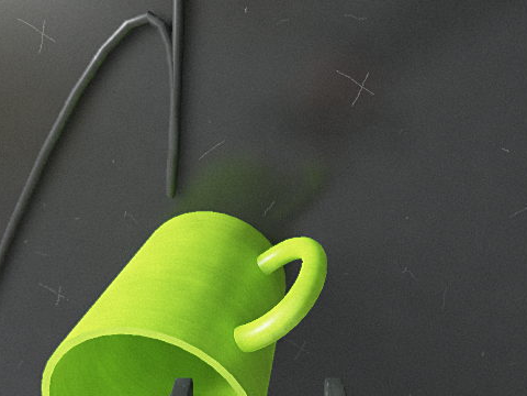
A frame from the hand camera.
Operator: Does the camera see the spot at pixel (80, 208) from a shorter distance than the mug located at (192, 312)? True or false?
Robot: False.
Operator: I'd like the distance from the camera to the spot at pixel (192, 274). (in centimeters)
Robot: I'd say 17.5 cm.
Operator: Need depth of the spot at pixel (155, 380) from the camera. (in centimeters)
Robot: The depth is 22.0 cm.
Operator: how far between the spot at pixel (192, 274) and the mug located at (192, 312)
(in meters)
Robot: About 0.022 m, straight-line.
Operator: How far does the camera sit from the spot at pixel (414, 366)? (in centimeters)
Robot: Depth: 24.8 cm.
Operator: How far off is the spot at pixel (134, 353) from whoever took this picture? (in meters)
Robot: The camera is 0.221 m from the spot at pixel (134, 353).
